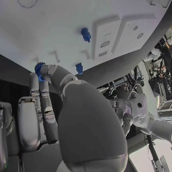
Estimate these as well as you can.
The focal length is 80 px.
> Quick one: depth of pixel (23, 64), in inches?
Approximately 4.8 in.
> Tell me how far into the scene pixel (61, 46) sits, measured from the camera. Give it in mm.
Depth: 140 mm.
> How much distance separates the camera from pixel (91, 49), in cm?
Approximately 19.2 cm.
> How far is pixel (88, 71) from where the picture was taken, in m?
Roughly 0.332 m.
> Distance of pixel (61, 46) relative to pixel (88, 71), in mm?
Close to 200 mm.
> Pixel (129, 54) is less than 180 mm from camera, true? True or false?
False
